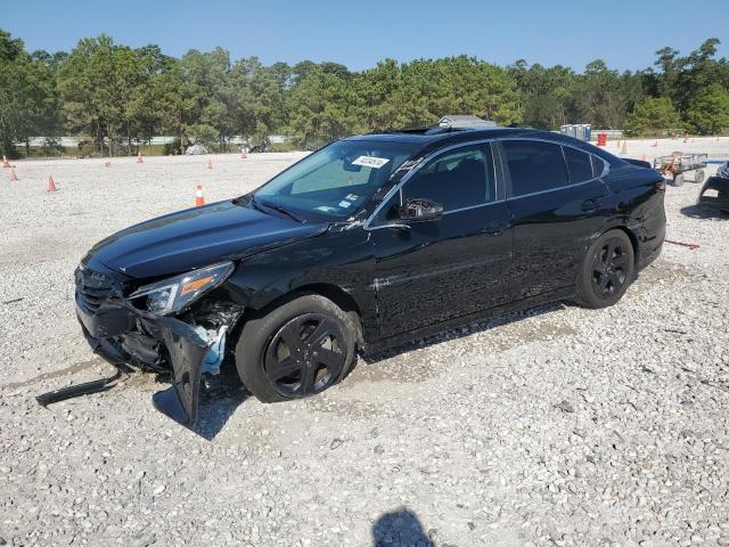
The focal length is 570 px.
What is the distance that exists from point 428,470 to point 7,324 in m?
4.47

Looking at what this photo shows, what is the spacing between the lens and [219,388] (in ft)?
13.2

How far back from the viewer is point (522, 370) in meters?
4.27

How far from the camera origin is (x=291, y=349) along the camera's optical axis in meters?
3.69

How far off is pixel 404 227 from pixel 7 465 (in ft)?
9.30

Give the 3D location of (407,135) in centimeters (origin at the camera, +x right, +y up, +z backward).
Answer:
(36, 116, -476)

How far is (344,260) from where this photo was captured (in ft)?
12.4

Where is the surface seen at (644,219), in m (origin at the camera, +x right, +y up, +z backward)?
(2.69, 0.52, -5.45)

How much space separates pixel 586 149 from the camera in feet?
17.2

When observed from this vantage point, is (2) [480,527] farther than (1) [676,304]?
No

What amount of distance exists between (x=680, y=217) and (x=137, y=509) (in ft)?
32.9

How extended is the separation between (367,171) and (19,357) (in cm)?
323

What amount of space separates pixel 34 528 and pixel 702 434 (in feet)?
12.2

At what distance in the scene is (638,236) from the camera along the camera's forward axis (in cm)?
542

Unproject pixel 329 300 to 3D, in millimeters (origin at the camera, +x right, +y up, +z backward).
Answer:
(-234, -181, -3820)

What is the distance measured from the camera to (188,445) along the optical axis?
3.44 meters

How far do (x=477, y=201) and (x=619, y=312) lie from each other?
204 centimetres

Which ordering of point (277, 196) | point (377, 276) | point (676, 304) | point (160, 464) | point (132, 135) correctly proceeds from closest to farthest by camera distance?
point (160, 464)
point (377, 276)
point (277, 196)
point (676, 304)
point (132, 135)

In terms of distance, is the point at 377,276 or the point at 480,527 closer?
the point at 480,527

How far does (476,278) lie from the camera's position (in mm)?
4387

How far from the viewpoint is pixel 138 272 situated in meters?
3.47

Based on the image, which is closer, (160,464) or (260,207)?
(160,464)

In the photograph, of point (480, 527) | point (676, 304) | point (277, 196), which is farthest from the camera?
point (676, 304)
